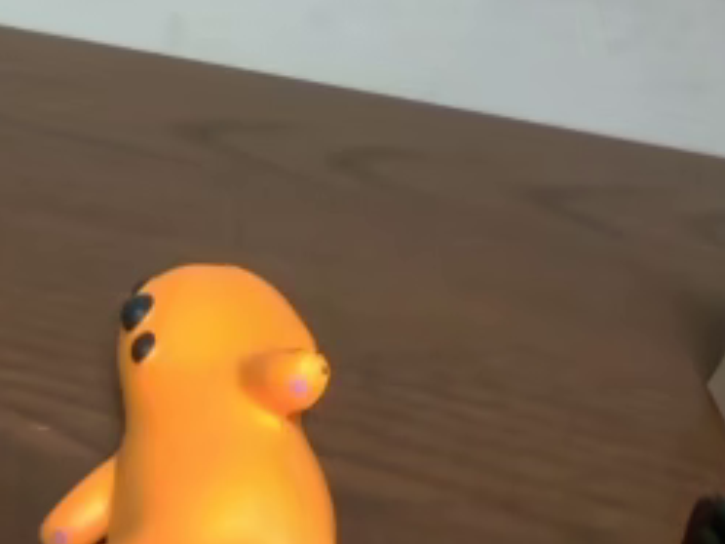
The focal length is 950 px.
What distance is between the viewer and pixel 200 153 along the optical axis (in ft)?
1.65

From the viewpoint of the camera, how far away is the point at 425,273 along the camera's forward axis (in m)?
0.46

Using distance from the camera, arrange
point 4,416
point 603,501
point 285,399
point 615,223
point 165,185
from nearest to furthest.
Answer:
point 285,399, point 4,416, point 603,501, point 165,185, point 615,223

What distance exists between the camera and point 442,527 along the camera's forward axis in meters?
0.33

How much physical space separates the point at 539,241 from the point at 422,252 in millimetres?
71

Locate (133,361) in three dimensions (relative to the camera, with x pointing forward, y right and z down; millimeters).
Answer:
(286, -71, 27)

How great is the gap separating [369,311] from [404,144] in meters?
0.17

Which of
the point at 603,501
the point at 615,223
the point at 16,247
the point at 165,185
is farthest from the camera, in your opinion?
the point at 615,223

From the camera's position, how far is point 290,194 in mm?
489

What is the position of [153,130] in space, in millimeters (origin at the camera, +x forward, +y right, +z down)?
(511, -116, -78)

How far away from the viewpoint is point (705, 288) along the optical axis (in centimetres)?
51.0

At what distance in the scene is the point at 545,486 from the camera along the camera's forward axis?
361 mm

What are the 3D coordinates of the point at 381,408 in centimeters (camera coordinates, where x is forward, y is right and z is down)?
(37.3, 0.6, 5.2)

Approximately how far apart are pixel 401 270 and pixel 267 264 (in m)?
0.07

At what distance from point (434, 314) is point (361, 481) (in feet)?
0.37

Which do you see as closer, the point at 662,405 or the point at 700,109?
the point at 662,405

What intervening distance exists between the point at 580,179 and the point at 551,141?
49 millimetres

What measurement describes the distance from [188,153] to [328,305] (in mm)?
136

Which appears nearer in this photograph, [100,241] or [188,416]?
[188,416]

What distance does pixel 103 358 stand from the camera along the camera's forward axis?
1.163 feet

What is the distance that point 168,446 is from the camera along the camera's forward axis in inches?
9.83

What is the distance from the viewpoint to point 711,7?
60.0cm

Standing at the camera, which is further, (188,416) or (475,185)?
(475,185)
